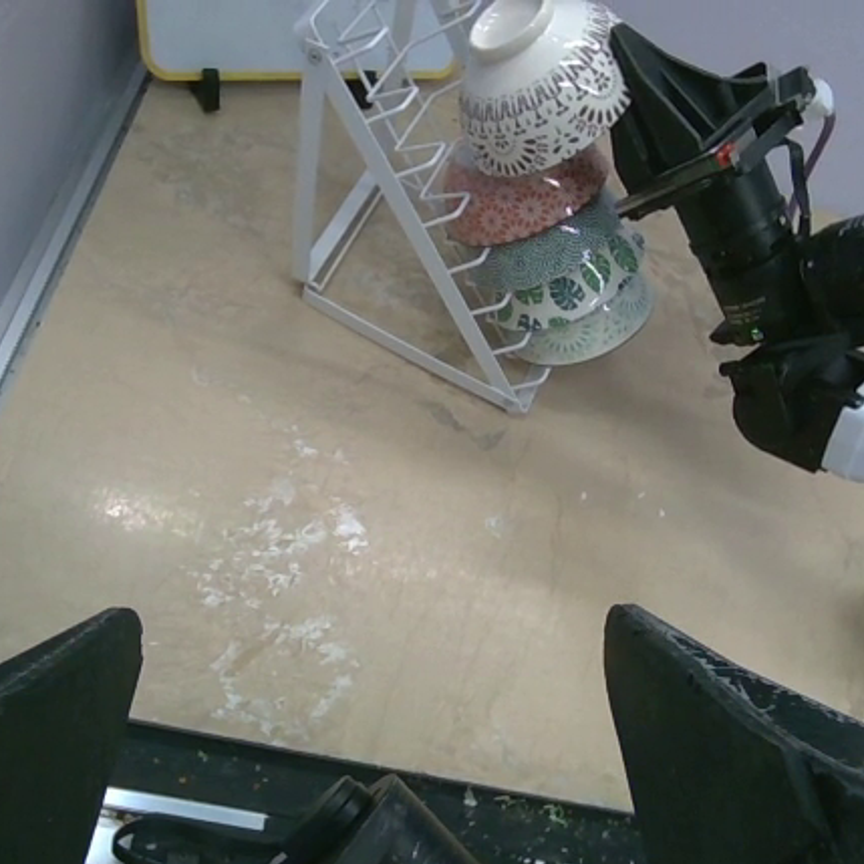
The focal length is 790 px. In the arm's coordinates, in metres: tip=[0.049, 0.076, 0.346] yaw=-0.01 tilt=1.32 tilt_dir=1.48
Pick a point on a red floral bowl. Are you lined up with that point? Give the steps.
Red floral bowl: at (510, 210)
Spot straight below the gripper: (201, 798)
Error right in the image ~ 0.136 m
Error up in the image ~ 0.338 m
Image right, in the arm's axes = (cos(yaw), sin(yaw)) = (cos(-0.01), sin(-0.01)) = (1.000, -0.010)
Image up, in the arm's axes = (-sin(yaw), cos(yaw)) = (0.010, 1.000)
Move = error right * image right + error up * image up = 0.136 * (1.000, -0.010) + 0.338 * (0.010, 1.000) = (0.139, 0.337) m
Target = tip + move = (0.049, 0.076) + (0.139, 0.337) = (0.188, 0.413) m
Length of the move = sqrt(0.139**2 + 0.337**2) = 0.365 m
Lined up (within 0.02 m)? 0.365 >= 0.02, so no
